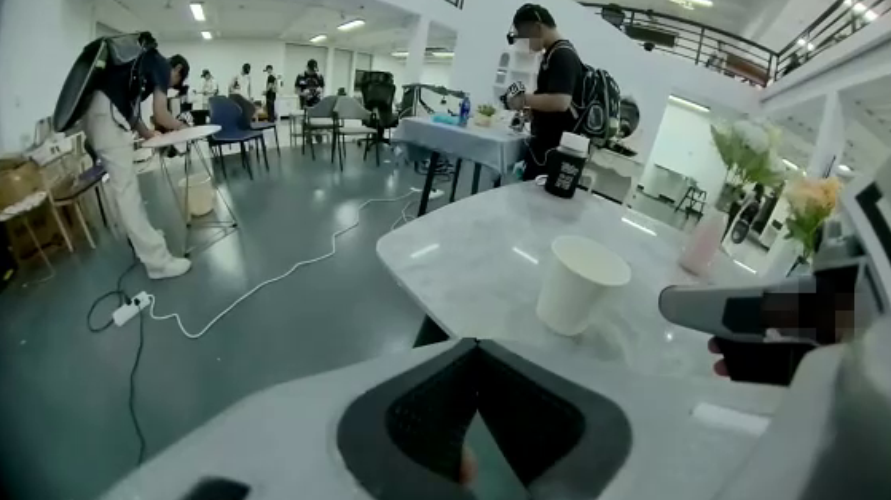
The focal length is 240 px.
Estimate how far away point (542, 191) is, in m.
0.60
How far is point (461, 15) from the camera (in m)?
3.89
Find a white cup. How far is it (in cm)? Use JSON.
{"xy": [582, 271], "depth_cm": 18.3}
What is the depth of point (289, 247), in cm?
122.7
